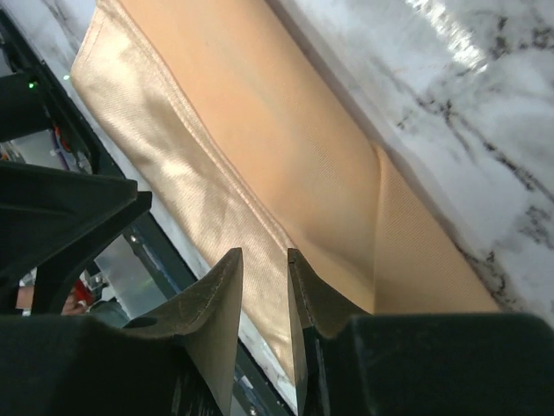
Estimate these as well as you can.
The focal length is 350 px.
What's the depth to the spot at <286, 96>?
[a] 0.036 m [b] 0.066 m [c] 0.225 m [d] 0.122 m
d
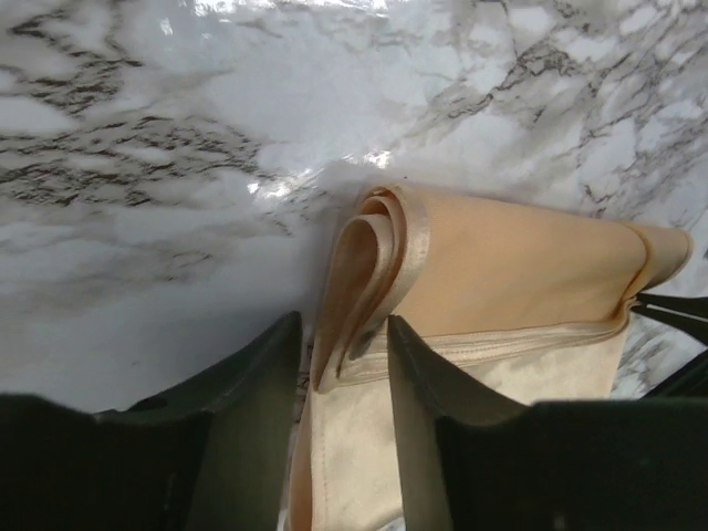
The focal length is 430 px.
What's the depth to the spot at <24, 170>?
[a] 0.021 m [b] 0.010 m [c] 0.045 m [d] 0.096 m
d
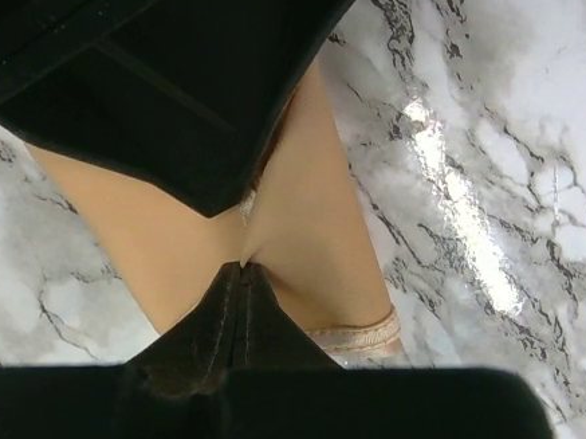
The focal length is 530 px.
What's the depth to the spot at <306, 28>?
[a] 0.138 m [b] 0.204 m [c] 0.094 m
c
